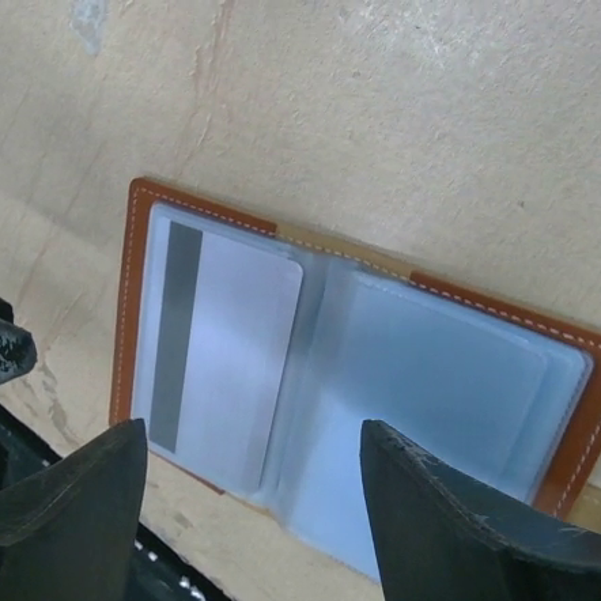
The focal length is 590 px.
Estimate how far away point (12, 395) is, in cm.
28.0
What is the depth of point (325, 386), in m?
0.177
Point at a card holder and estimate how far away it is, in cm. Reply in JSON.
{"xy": [288, 336], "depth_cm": 17.9}
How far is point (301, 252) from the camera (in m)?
0.171
